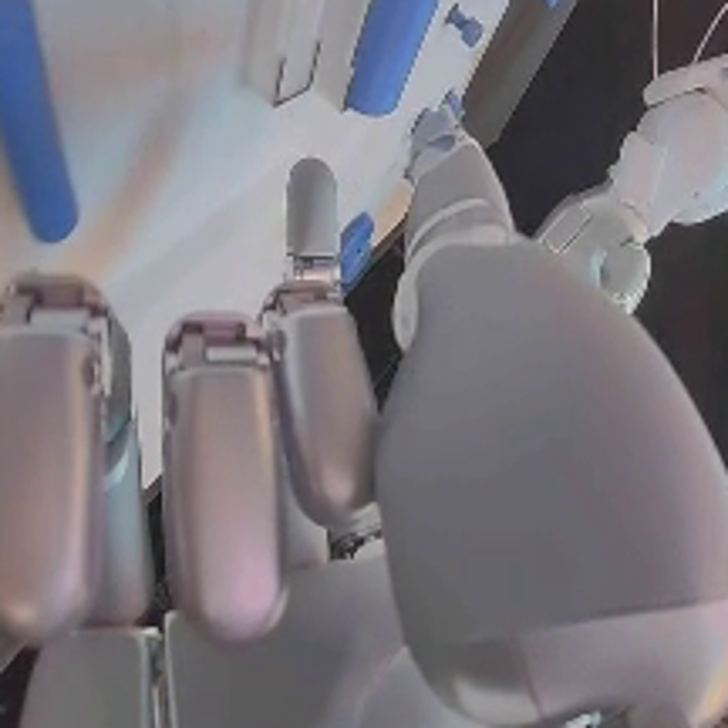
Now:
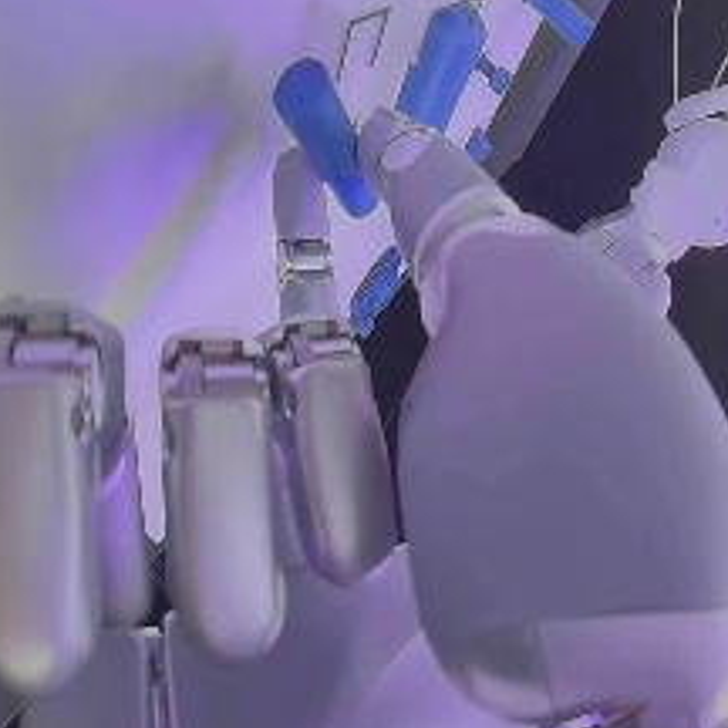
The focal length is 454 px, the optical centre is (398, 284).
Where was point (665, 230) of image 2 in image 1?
[644, 205]
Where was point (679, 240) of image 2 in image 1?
[658, 216]
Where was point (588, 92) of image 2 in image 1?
[566, 70]
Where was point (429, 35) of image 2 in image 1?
out of view
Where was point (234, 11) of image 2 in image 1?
out of view
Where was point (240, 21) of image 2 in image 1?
out of view
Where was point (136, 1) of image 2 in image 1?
out of view
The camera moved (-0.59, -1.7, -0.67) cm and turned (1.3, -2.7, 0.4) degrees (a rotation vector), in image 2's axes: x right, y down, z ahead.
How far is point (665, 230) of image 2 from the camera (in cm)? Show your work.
In image 1: (644, 205)
Lens distortion: too large to triangulate
Depth: about 35.8 cm
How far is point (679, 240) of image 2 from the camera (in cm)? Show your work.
In image 1: (658, 216)
Lens distortion: too large to triangulate
Depth: about 35.5 cm
